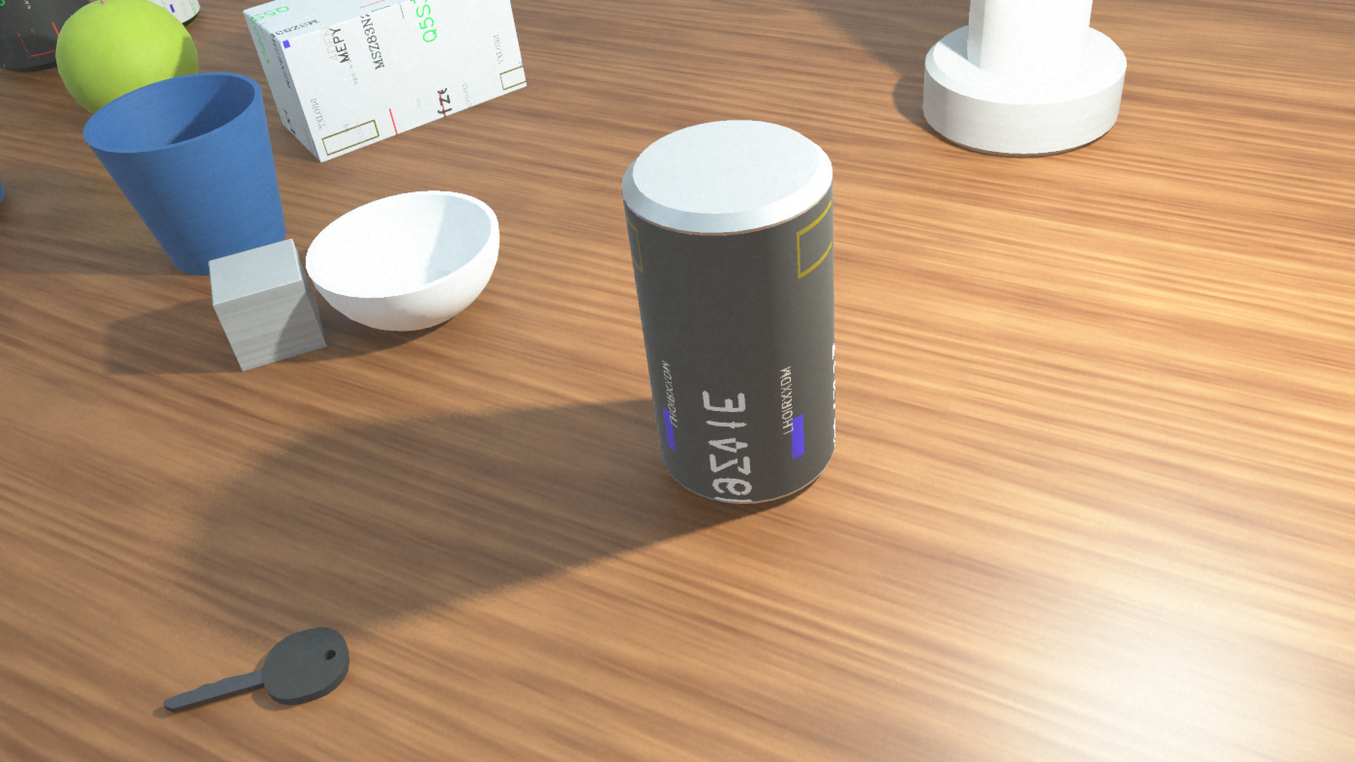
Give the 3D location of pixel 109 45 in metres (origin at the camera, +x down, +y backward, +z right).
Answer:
(-0.196, -0.651, -0.332)

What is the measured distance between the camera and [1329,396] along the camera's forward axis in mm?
414

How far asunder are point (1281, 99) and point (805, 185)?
15.38 inches

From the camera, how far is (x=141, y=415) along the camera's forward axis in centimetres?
47.6

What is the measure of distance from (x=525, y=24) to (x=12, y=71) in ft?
1.218

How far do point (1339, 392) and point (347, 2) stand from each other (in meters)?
0.531

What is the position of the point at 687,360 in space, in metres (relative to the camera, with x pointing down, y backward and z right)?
(-0.007, -0.360, 0.003)

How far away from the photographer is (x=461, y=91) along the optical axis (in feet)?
2.187

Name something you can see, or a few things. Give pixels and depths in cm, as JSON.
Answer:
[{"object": "cup", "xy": [196, 176], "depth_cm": 51.5}, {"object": "box", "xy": [381, 65], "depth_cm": 63.0}]

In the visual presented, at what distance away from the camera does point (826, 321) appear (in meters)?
0.365

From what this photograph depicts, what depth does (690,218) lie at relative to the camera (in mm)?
326

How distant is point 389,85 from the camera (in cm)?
63.9

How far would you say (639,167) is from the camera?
0.349m

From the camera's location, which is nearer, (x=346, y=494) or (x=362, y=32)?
(x=346, y=494)

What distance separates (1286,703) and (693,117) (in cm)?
43.3

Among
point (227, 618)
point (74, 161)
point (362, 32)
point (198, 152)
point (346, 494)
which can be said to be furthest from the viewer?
point (74, 161)

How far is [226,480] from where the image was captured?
1.440 ft

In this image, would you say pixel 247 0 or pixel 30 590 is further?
pixel 247 0
